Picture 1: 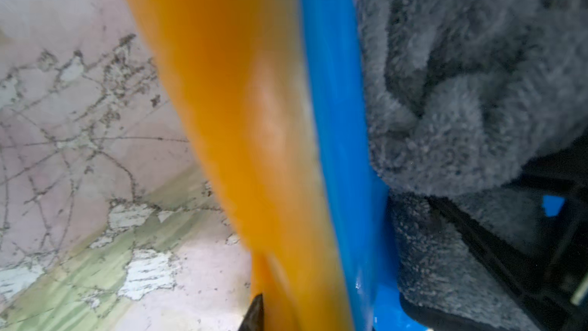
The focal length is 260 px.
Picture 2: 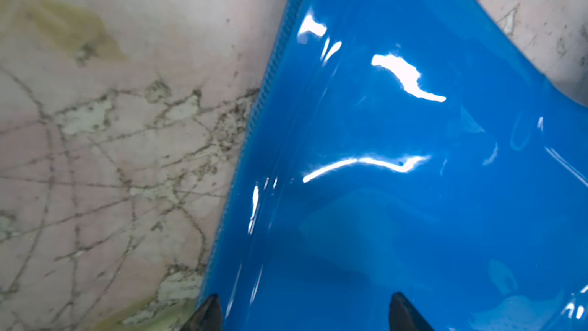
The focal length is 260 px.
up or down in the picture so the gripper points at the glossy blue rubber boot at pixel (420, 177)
Up

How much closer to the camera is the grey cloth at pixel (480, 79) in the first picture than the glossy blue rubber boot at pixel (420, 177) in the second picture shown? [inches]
1.9 inches

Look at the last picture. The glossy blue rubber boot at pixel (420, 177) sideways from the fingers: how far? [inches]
Right: 2.1 inches

